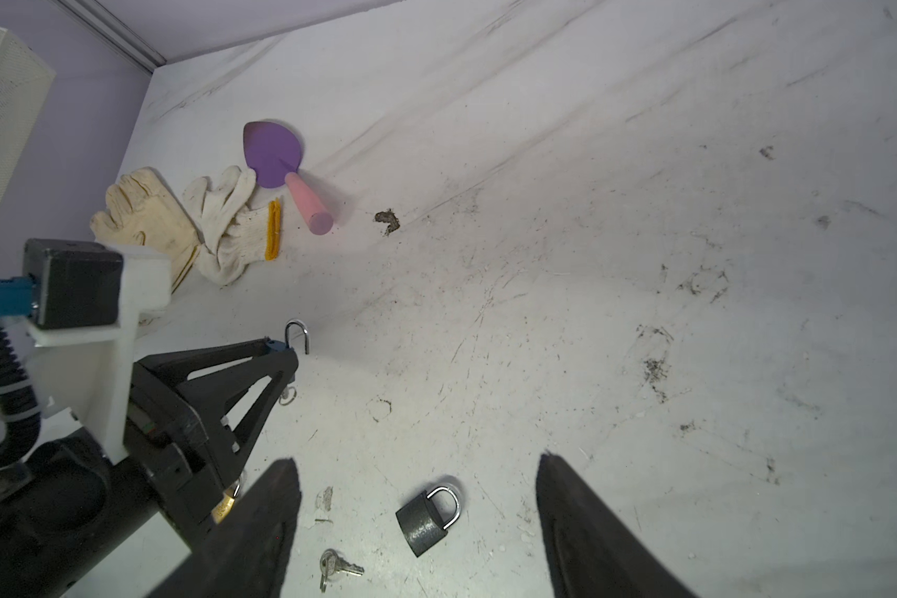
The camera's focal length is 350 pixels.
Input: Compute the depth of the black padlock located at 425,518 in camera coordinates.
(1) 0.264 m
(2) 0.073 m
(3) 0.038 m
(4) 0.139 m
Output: 1
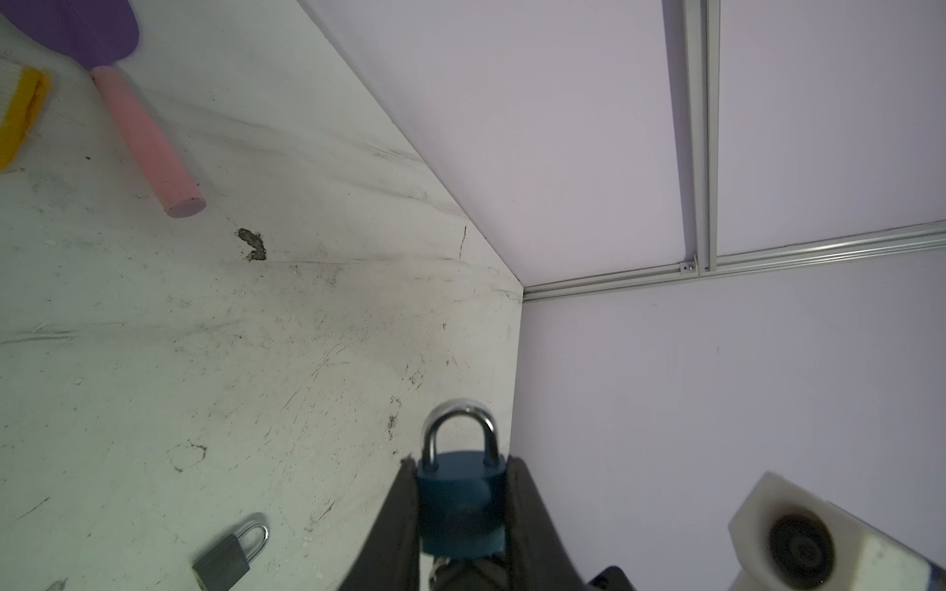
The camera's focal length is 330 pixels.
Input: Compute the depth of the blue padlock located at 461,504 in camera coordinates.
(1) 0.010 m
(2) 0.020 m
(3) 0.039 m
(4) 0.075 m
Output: 4
